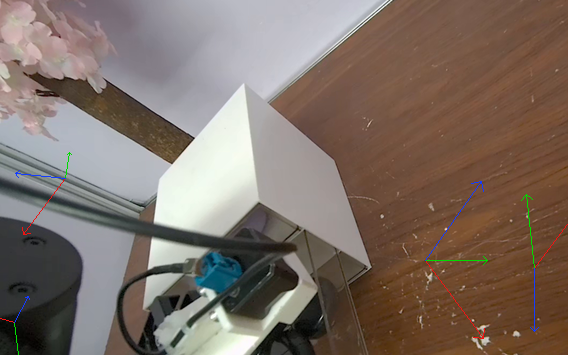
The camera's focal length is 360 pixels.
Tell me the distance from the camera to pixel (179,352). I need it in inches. 7.8
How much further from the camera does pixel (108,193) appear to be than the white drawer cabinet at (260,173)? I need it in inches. 27.1
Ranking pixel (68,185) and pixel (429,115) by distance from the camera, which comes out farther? pixel (68,185)
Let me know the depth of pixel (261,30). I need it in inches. 25.3
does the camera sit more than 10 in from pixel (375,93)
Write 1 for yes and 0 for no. 1
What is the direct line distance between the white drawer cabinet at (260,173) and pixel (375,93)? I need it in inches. 9.8
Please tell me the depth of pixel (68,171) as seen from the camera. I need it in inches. 37.5
